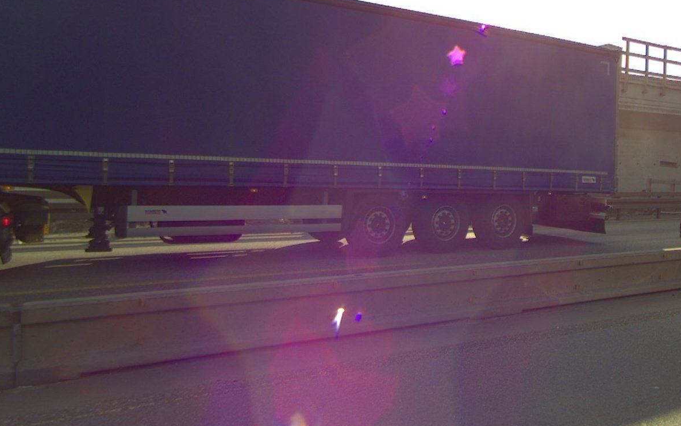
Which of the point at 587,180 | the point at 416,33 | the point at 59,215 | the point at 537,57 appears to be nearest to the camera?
the point at 59,215

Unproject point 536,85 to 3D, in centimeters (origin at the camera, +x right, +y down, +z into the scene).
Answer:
(377, -234, 1040)

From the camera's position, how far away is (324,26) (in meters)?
8.66

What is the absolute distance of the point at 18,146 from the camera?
7.31 m

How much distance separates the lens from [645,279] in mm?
6697

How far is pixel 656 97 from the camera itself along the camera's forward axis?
21589 millimetres

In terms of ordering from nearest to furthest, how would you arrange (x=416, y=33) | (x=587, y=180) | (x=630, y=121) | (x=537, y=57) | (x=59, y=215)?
1. (x=59, y=215)
2. (x=416, y=33)
3. (x=537, y=57)
4. (x=587, y=180)
5. (x=630, y=121)

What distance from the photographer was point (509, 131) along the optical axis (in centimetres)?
1021

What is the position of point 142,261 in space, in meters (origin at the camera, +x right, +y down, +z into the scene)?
(-2.68, 0.62, 8.27)

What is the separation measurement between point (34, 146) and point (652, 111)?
72.9 feet

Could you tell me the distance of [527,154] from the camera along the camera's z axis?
10474mm

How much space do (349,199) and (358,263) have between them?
117 centimetres

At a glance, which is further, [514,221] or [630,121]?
[630,121]

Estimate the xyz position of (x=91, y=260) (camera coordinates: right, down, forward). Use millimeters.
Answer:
(-3223, 580, 7988)

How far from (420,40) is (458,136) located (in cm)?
173

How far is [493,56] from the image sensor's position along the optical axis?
9.92m

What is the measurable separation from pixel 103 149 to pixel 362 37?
4.04m

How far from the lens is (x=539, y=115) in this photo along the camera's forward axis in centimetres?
1045

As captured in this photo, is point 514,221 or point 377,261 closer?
point 377,261

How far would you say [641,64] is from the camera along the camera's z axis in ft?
68.8

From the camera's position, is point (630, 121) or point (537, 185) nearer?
point (537, 185)

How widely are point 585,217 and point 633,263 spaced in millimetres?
5644

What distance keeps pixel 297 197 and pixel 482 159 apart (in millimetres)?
3492
